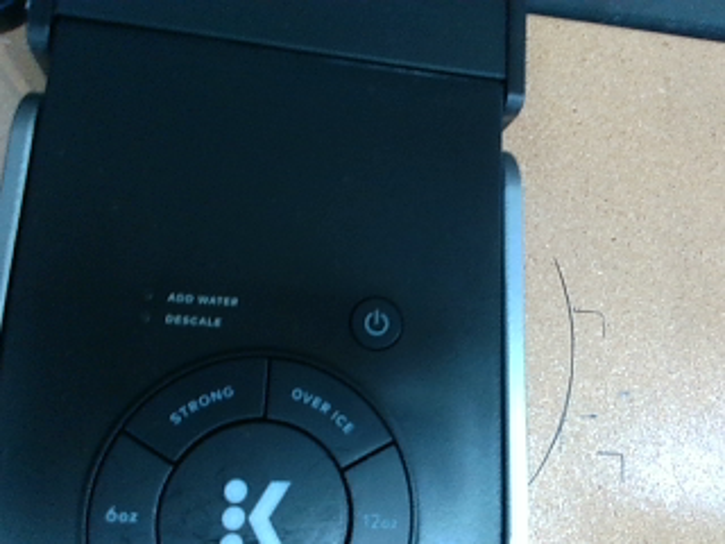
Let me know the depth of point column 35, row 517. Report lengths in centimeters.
13.7
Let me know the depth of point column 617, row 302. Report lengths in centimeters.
50.8
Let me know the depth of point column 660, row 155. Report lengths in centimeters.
53.9
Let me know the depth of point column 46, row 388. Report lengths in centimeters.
14.2
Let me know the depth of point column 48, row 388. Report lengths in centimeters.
14.2
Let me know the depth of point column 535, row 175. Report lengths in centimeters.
51.5
